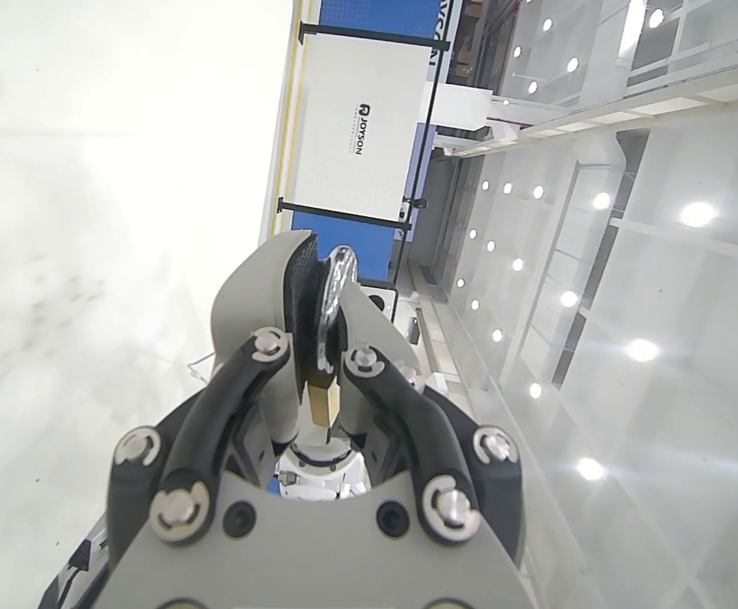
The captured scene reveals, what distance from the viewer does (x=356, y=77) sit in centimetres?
266.6

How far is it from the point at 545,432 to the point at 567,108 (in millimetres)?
6040

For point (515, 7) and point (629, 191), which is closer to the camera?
point (629, 191)

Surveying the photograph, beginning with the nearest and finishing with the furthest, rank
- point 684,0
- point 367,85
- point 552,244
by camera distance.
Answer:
point 367,85
point 684,0
point 552,244

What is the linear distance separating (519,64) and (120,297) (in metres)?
9.790

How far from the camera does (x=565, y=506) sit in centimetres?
656.3

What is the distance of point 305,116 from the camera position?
9.288 ft

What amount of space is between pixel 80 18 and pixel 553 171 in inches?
342.22

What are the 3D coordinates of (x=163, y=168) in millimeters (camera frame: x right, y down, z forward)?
(-176, -116, 285)

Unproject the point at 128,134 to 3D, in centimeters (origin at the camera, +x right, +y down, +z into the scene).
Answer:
(-17.2, -12.2, 23.0)

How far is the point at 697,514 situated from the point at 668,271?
3.302m

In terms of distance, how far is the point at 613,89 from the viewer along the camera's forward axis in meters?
6.089

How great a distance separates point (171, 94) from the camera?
265 mm

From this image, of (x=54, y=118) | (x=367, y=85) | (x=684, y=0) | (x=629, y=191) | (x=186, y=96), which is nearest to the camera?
(x=54, y=118)

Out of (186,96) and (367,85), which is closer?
(186,96)

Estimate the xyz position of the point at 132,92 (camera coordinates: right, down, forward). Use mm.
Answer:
(-164, -148, 220)

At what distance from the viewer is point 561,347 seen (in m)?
7.183

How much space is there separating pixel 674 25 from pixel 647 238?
10.744ft

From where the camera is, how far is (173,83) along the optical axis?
0.864ft

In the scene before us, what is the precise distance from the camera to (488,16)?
8.055 meters

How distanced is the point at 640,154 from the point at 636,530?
5.899m

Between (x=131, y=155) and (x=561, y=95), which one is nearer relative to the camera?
(x=131, y=155)

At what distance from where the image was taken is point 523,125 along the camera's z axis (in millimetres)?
7672
